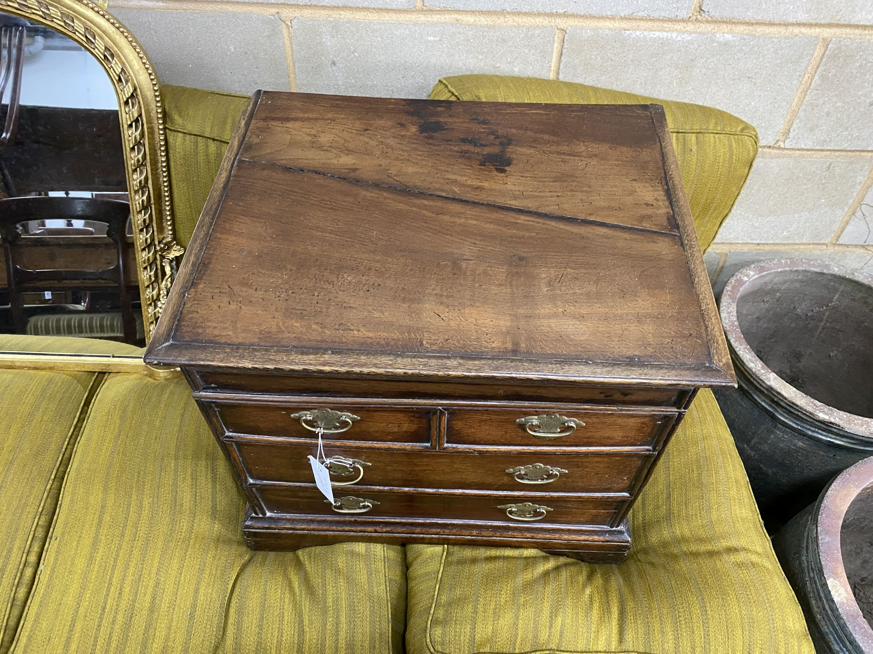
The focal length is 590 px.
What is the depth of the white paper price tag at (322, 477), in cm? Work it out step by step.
Endpoints: (308, 455), (332, 504)
Real span ≈ 7.8 cm
Span in the image = √((332 - 308)² + (504 - 455)²) = 55 px
Depth = focal length × real span / span in the image = 590 × 7.8 / 55 = 83.7 cm
